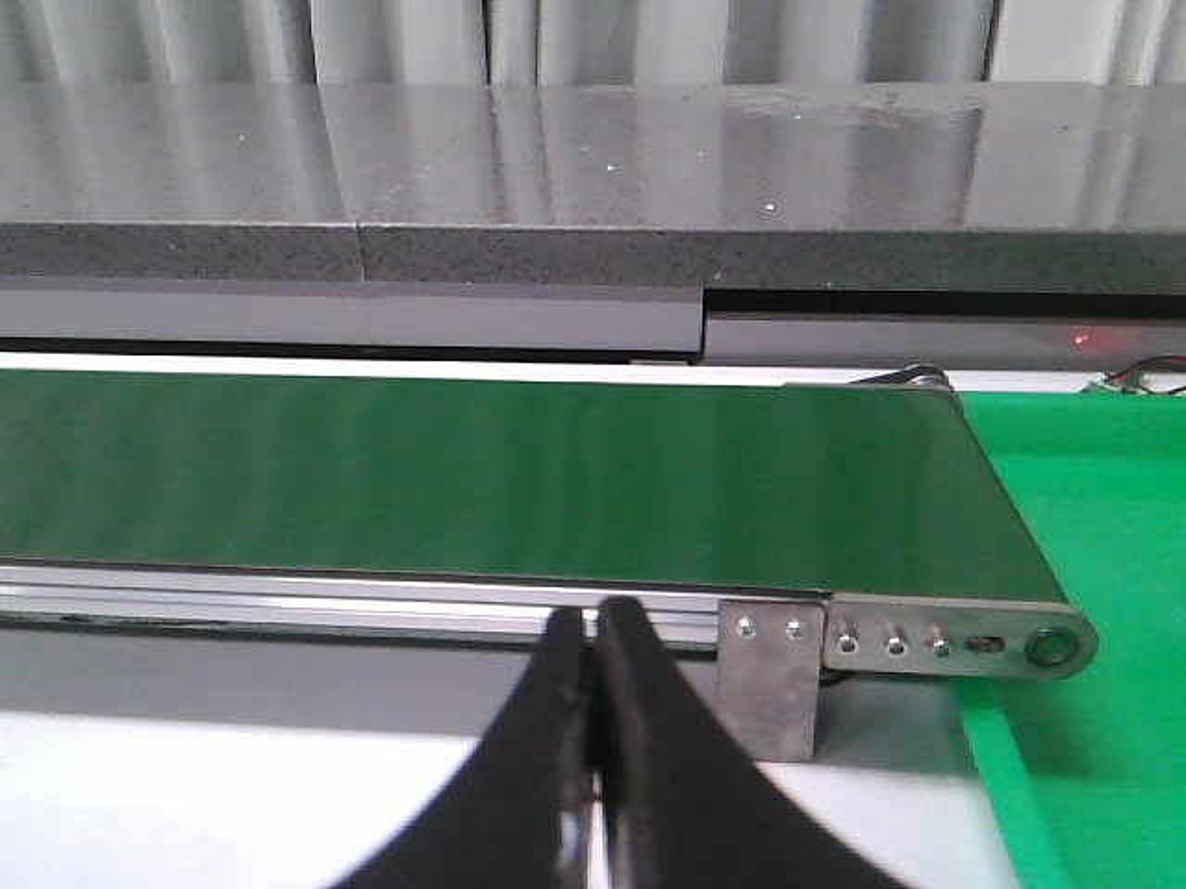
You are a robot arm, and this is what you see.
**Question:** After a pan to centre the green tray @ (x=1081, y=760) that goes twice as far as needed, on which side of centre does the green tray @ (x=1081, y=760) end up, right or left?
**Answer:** left

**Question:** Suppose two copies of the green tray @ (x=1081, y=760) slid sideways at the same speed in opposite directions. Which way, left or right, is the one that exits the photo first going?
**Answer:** right

